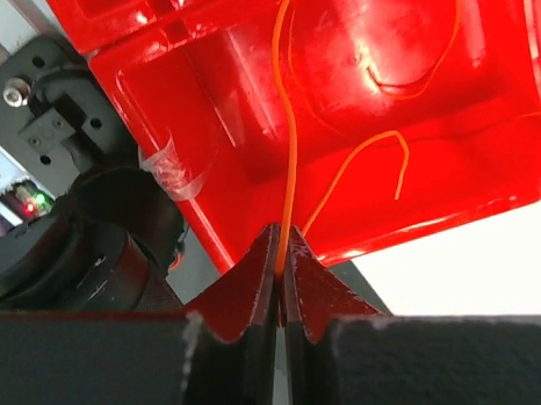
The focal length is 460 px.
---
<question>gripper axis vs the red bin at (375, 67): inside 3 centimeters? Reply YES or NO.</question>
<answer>NO</answer>
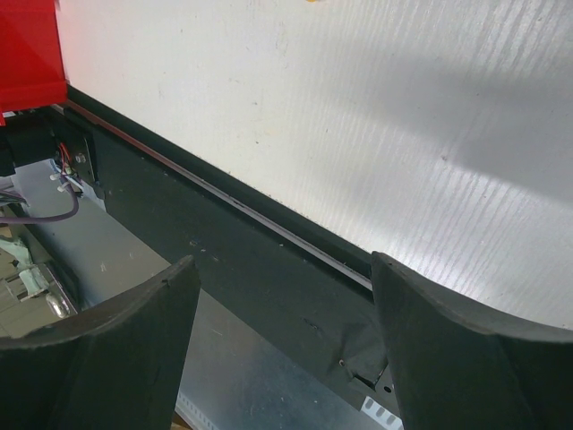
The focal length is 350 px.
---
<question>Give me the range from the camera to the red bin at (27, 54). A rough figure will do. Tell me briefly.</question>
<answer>About 37 centimeters.</answer>
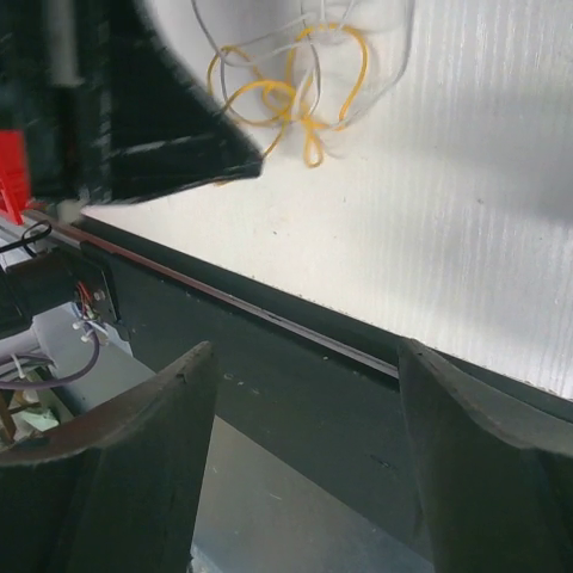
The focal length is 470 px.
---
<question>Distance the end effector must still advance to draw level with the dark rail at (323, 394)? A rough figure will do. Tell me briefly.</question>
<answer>The dark rail at (323, 394): 7 centimeters.</answer>
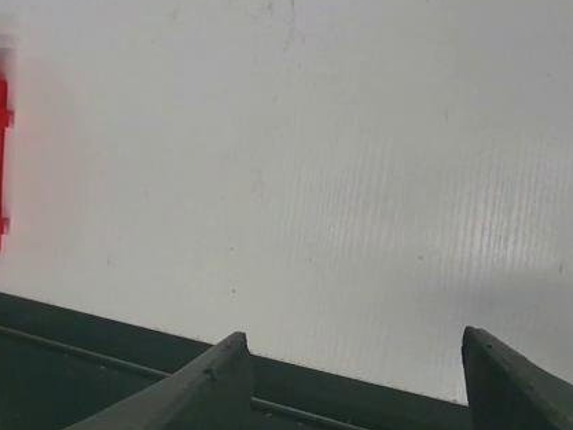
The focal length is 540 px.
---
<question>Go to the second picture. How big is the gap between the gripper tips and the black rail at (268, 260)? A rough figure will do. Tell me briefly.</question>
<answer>Close to 16 centimeters.</answer>
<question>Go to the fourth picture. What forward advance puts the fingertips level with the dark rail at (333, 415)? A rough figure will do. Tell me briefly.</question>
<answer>7 centimeters along the approach axis.</answer>
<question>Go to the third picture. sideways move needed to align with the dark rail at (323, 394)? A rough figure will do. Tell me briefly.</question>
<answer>Approximately 1 centimeter to the right.</answer>
